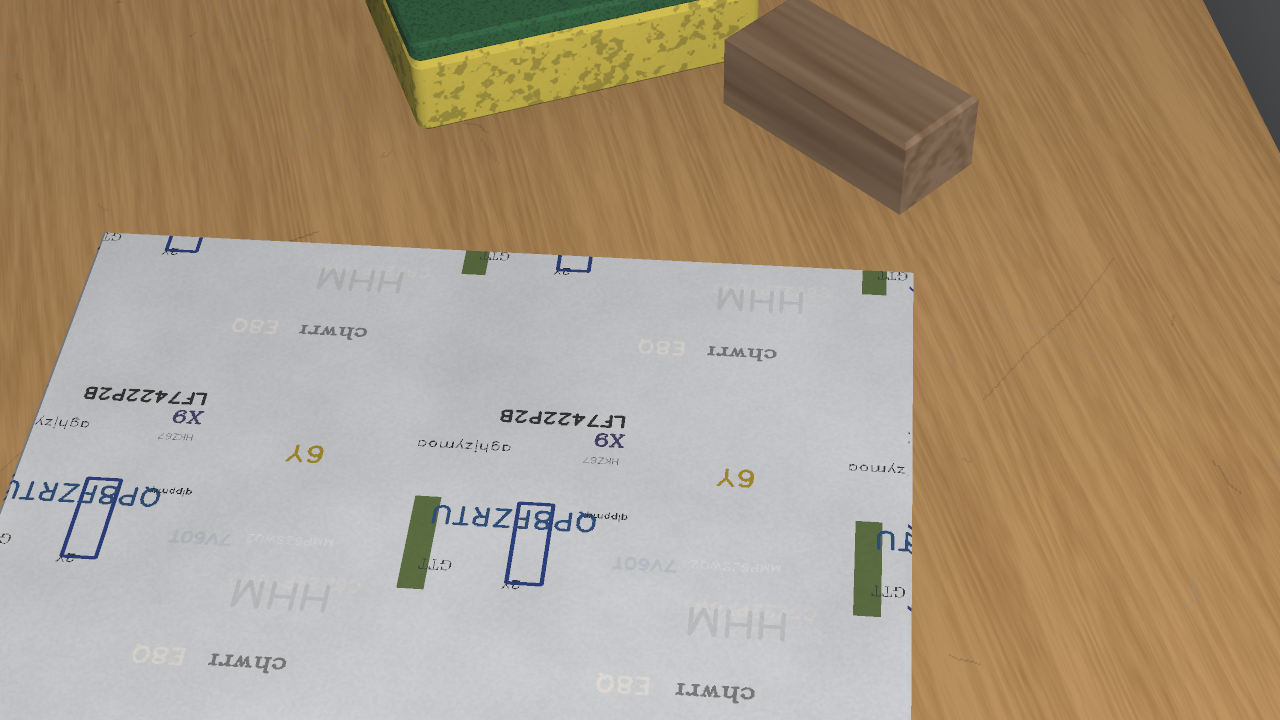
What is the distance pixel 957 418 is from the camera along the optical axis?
52.3 centimetres

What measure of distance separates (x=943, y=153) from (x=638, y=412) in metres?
0.167

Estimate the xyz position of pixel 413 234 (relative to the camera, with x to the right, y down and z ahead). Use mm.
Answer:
(-58, -32, 570)

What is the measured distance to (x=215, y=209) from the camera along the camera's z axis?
0.578 meters

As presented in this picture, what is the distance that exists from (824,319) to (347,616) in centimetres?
11.6

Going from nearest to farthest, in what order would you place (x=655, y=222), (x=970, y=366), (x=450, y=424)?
(x=450, y=424)
(x=970, y=366)
(x=655, y=222)

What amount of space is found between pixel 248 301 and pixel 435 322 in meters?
0.039

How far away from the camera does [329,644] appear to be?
0.397 metres

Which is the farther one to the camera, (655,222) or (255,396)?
(655,222)

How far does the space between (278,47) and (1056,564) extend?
26.8cm

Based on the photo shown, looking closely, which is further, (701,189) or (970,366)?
(701,189)

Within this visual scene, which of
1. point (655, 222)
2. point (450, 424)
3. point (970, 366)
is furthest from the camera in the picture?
point (655, 222)

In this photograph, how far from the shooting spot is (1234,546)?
0.495 m

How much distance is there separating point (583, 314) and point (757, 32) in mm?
159

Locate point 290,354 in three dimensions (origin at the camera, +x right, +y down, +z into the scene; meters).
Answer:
(-0.070, -0.001, 0.448)

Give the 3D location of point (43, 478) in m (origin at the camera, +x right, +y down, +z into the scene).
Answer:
(-0.113, 0.023, 0.426)

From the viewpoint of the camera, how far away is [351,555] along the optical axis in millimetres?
412

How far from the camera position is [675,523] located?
1.364ft

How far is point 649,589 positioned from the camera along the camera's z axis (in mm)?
405

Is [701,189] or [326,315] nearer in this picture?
[326,315]

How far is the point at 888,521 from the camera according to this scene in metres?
0.415

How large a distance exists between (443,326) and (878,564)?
10.4 centimetres

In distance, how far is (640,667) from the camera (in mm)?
393
